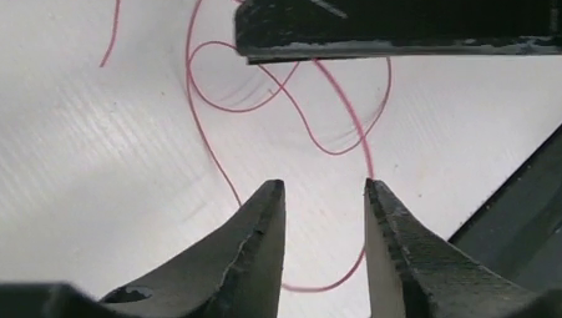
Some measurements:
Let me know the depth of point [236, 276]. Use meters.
About 0.084 m.
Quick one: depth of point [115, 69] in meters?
About 0.285 m.
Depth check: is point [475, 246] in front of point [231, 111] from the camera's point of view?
No.
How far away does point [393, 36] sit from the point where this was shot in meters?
About 0.129 m.
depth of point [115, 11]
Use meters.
About 0.284 m.
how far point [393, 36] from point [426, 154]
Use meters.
About 0.253 m.
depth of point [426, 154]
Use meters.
About 0.370 m.
